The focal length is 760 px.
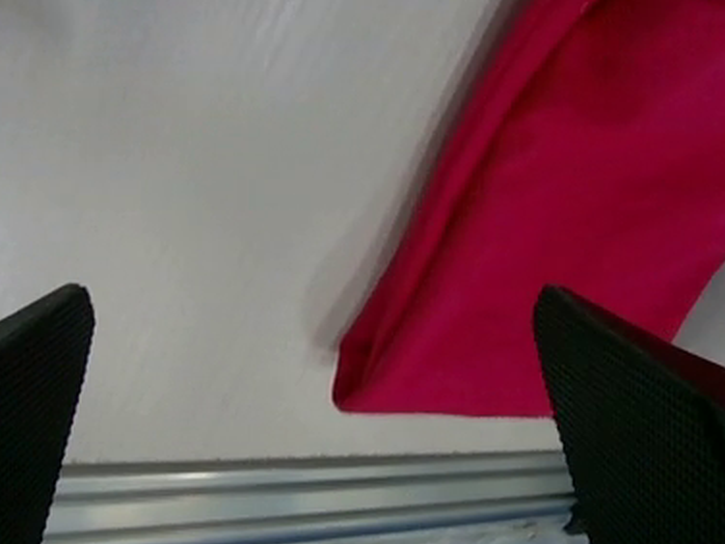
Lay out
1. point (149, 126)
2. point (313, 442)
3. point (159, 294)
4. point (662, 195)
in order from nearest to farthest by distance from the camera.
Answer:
point (149, 126)
point (159, 294)
point (662, 195)
point (313, 442)

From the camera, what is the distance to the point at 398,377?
0.285 meters

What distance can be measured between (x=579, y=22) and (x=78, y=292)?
0.155 meters

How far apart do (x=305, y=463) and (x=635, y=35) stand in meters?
0.233

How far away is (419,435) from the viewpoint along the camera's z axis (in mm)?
372

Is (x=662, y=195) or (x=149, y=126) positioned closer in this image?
(x=149, y=126)

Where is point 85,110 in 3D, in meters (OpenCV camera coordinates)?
(-0.071, -0.041, 0.187)

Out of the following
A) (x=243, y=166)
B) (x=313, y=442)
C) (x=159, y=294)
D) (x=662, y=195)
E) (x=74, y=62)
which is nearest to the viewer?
(x=74, y=62)

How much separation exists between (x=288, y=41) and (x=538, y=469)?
333 millimetres

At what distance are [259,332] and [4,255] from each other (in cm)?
9.5

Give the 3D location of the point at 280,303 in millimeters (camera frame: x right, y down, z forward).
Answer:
(-29, 11, 267)

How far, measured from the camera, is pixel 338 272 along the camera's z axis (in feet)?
0.876

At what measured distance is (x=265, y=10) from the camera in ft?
0.607

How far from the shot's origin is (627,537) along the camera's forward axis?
116 millimetres

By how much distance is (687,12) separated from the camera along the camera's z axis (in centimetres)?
20.7

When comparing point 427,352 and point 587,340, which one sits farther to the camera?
point 427,352

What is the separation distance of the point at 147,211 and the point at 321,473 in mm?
190

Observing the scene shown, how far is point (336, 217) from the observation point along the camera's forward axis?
247 millimetres

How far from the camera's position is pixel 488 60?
222 millimetres

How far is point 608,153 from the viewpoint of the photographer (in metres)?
0.241

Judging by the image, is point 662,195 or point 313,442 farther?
point 313,442

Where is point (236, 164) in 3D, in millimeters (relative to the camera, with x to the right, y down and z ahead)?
(-37, -31, 217)

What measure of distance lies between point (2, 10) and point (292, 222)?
107 millimetres
